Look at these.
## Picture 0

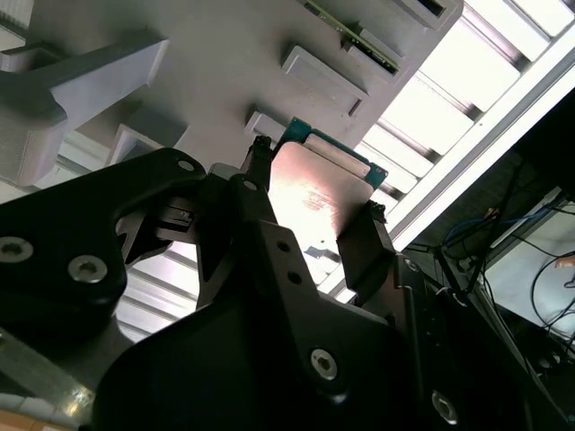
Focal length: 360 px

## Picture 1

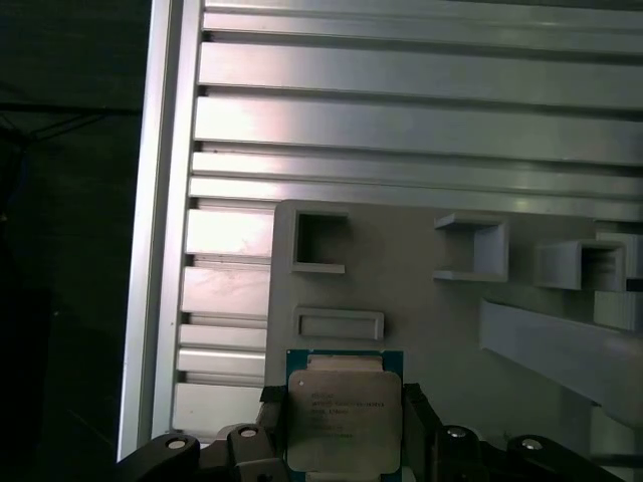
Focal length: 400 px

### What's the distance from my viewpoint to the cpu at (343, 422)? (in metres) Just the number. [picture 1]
0.148

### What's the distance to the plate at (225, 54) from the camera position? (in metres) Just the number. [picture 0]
0.224

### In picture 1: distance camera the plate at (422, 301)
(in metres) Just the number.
0.265

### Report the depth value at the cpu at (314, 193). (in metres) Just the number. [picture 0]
0.147

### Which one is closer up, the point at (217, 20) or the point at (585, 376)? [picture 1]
point at (585, 376)

